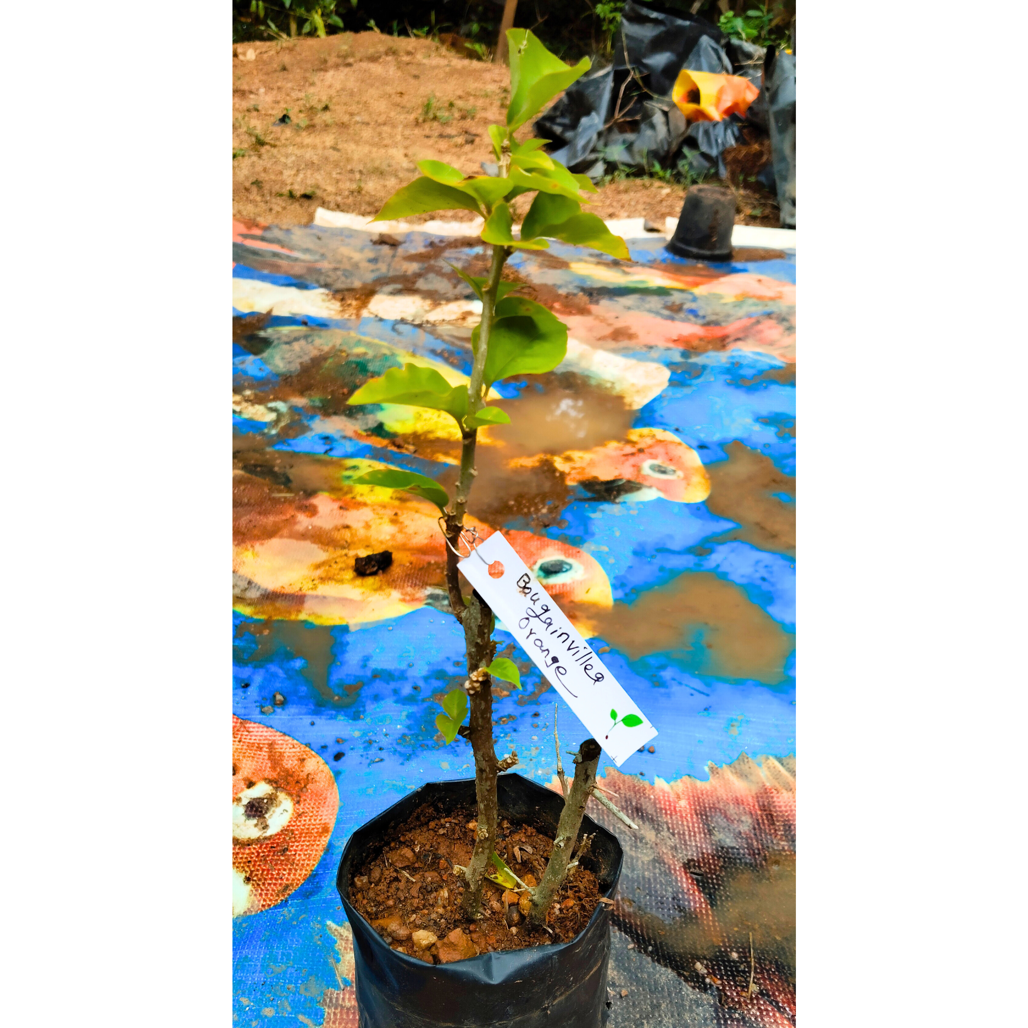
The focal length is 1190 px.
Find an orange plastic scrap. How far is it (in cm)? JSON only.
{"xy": [711, 95], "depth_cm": 206.2}
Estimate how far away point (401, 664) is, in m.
1.054
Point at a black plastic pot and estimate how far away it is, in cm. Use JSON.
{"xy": [705, 225], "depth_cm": 171.7}
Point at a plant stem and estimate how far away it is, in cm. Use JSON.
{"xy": [476, 621], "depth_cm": 68.7}
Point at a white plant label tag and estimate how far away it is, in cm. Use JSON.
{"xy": [556, 649], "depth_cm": 68.5}
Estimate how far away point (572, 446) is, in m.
1.328
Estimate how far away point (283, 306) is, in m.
1.530
